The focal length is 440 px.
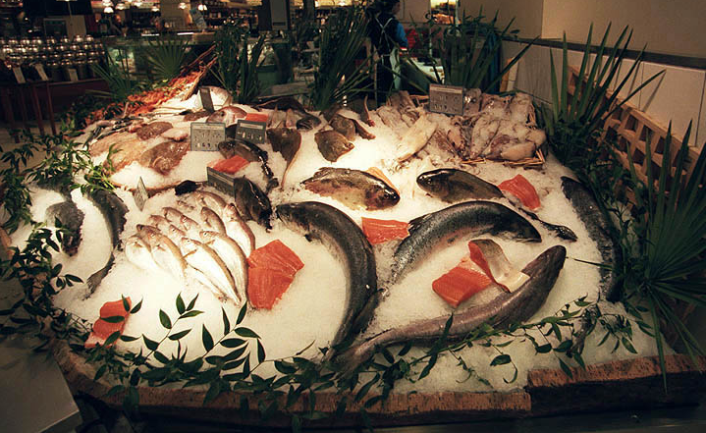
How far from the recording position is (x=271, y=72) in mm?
3702

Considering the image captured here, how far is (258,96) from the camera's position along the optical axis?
3.45 m

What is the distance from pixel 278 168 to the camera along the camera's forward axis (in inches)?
90.0

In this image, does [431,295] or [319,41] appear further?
[319,41]

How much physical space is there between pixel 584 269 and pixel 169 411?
5.05ft

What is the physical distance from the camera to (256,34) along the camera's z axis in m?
4.09

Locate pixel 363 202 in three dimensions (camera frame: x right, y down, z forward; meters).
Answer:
(0.05, -0.06, 1.97)

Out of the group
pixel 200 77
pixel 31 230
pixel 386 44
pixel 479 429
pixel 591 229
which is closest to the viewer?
pixel 479 429

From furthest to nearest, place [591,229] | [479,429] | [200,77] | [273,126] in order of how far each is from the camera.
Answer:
[200,77]
[273,126]
[591,229]
[479,429]

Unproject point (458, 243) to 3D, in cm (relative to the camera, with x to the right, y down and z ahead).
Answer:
(43, 11, 181)

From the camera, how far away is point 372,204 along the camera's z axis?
196cm

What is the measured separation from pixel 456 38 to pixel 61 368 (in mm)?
2645

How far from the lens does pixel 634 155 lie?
200 cm

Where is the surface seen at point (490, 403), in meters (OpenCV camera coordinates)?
(0.41, 0.56, 1.34)

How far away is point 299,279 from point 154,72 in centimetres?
307

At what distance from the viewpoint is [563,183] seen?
2.06 m

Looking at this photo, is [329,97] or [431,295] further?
[329,97]

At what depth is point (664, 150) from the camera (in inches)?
65.0

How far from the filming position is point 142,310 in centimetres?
162

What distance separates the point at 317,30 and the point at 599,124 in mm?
2177

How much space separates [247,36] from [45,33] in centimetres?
924

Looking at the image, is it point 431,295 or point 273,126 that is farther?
point 273,126

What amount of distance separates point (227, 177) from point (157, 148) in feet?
2.30
